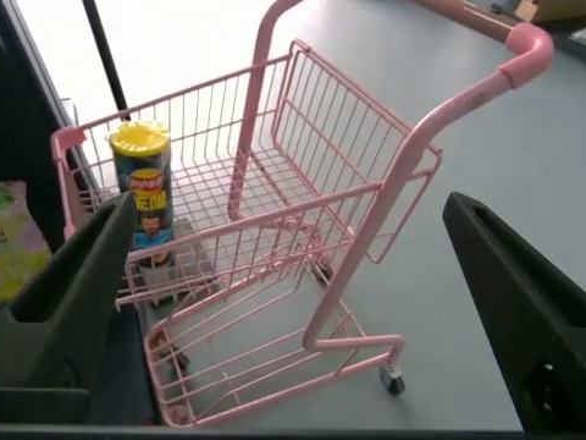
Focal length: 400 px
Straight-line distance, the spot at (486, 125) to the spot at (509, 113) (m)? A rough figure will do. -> 0.19 m
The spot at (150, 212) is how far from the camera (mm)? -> 491 mm
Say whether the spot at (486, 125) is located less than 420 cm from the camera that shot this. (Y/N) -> Y
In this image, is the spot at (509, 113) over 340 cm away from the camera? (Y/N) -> N
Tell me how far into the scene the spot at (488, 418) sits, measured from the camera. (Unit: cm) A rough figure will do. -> 112 cm
